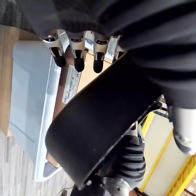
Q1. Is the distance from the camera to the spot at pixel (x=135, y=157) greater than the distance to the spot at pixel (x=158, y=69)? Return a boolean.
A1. True

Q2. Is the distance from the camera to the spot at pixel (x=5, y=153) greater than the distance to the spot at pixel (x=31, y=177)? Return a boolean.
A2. False

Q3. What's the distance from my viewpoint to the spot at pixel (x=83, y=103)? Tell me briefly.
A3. About 11.9 cm.

